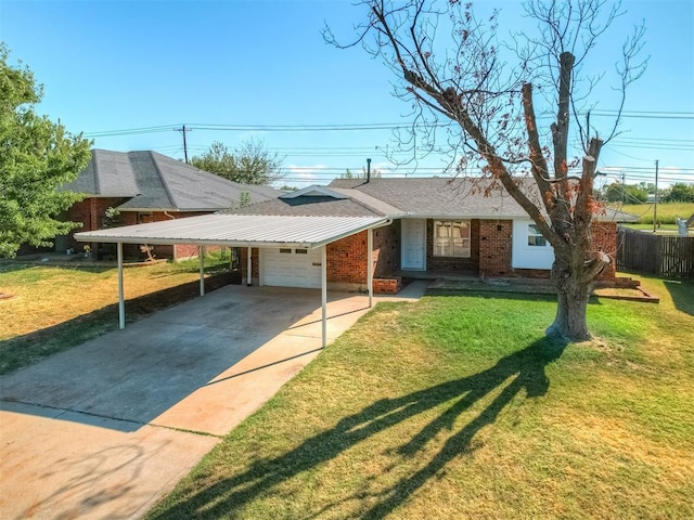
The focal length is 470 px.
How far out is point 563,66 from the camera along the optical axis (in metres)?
8.80

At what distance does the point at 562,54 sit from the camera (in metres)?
8.84

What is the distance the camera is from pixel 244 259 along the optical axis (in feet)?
54.6

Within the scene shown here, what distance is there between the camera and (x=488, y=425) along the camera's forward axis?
6.00m

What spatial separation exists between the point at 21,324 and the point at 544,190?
39.5ft

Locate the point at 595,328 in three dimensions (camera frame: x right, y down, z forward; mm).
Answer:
(5172, 1431, 9664)

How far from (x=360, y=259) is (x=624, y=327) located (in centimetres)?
726

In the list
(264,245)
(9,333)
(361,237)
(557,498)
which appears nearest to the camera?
(557,498)

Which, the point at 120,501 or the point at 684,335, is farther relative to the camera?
the point at 684,335

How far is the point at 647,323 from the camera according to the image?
1043cm

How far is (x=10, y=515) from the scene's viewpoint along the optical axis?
4.43 meters

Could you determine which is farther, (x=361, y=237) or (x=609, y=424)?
(x=361, y=237)

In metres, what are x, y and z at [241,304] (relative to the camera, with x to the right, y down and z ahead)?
(-2.90, 1.24, 12.77)

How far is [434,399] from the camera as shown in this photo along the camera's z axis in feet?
22.2

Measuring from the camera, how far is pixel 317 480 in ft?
16.0

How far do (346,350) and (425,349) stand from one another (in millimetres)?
1513

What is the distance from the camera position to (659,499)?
454 centimetres

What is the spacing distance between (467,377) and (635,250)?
14.3m

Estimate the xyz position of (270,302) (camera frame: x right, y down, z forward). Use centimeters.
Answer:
(-214, 120, 1302)

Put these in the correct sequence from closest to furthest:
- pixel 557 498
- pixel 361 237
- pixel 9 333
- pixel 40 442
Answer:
pixel 557 498 → pixel 40 442 → pixel 9 333 → pixel 361 237

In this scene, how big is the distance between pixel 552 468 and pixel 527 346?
158 inches

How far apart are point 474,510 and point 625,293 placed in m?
11.2

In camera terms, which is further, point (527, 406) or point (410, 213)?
point (410, 213)
